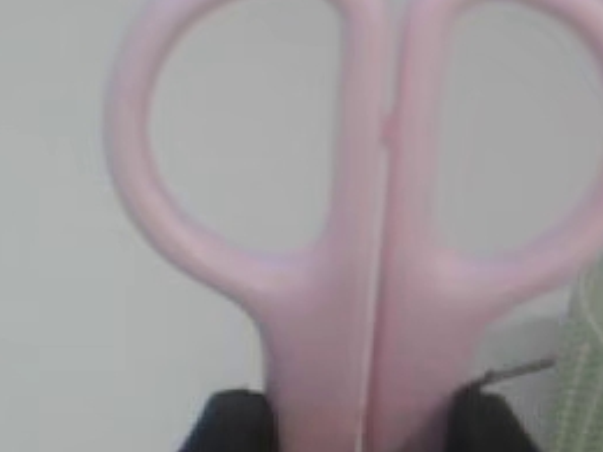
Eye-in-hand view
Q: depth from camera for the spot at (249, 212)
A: 50.0 centimetres
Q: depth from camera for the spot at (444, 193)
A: 52.9 centimetres
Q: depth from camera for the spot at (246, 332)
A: 44.7 centimetres
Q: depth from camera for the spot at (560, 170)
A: 55.8 centimetres
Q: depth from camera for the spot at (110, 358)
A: 42.7 centimetres
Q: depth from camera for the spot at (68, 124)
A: 53.0 centimetres
